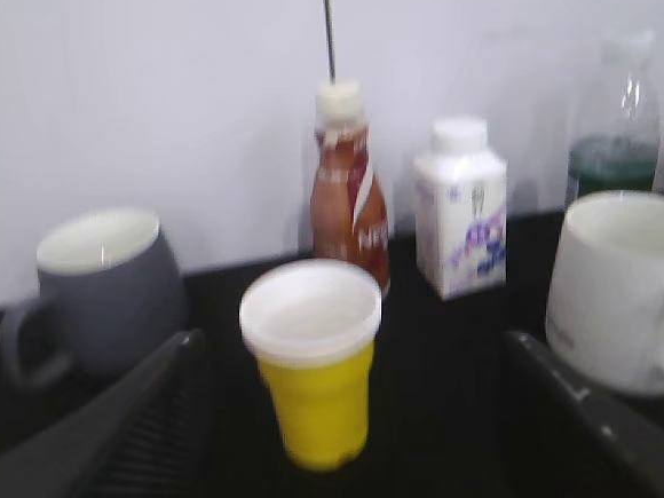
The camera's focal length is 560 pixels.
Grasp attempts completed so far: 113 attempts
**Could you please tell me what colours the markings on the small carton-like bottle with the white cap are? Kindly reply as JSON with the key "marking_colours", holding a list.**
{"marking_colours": ["purple", "blue"]}

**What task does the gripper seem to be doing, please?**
Reaching to grasp a cup

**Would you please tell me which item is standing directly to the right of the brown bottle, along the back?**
A white carton-like bottle

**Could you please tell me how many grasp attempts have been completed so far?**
113 attempts

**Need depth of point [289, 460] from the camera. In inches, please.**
11.9 inches.

